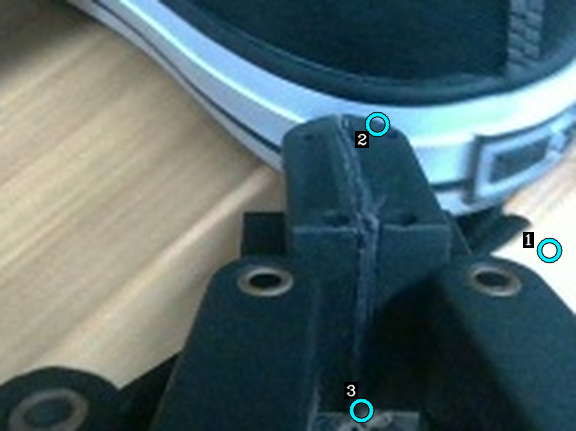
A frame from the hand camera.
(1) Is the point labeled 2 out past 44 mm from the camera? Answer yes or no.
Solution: Yes
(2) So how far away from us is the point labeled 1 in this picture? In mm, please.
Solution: Approx. 323 mm
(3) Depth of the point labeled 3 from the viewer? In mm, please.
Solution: Approx. 86 mm
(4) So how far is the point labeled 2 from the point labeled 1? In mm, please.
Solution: Approx. 251 mm
